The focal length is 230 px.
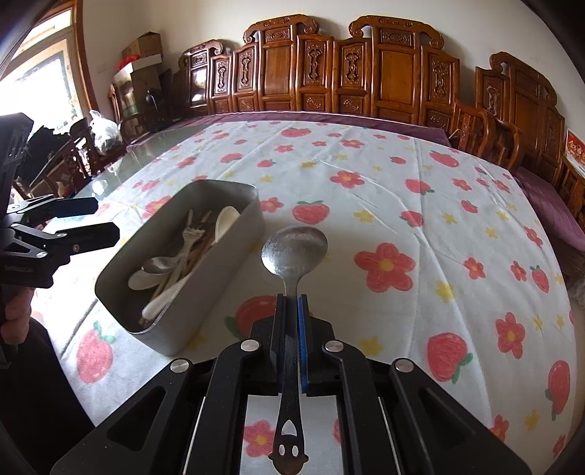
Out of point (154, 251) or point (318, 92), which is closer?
point (154, 251)

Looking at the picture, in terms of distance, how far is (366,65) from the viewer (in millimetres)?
857

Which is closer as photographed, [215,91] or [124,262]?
[124,262]

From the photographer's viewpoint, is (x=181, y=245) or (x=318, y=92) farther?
(x=318, y=92)

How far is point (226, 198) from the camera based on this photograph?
11.51 inches

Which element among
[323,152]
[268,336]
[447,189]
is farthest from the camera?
[323,152]

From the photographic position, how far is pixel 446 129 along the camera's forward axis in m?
0.845

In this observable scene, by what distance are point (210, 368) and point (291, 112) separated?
1318mm

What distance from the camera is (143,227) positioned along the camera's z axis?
23.1cm

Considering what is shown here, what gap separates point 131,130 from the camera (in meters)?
1.242

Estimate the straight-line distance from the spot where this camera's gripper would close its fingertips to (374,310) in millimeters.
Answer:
104

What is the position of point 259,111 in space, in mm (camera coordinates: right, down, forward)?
(-199, -854, 1238)

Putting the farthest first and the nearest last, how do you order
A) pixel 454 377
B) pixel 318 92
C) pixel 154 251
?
pixel 318 92 → pixel 154 251 → pixel 454 377

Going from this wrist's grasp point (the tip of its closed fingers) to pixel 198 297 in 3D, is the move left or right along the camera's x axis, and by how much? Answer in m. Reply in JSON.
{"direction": "left", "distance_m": 0.084}

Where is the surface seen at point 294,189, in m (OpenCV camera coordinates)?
(0.006, -0.089, 0.343)

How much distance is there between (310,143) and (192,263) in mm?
381

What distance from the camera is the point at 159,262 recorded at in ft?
0.753

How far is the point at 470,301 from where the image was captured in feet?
0.593

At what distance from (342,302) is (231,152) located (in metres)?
0.428

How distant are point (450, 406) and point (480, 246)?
286mm

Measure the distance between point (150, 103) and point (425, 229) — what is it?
205.1 centimetres

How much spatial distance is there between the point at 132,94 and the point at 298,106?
141.9cm

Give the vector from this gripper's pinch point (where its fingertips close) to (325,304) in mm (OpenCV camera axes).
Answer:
(31, 18, 76)

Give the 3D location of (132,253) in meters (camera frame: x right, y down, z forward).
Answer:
(-0.189, 0.008, 0.221)

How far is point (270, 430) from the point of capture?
0.129 m

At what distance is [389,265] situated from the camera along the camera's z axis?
228mm

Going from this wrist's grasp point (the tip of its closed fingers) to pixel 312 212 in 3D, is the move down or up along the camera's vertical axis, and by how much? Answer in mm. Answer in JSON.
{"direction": "up", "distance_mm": 83}
